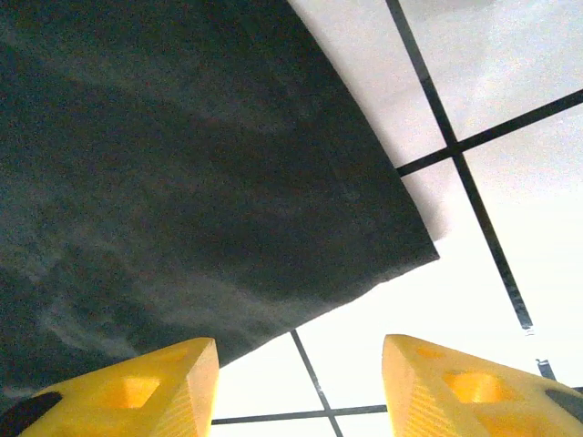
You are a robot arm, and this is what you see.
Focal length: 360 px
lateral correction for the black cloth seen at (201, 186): 4.7 cm to the left
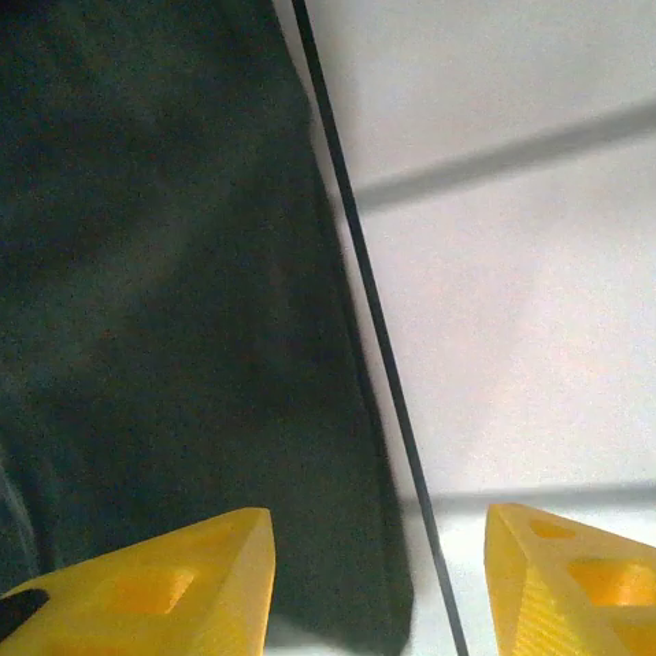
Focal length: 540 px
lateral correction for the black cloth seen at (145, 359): 7.6 cm to the left
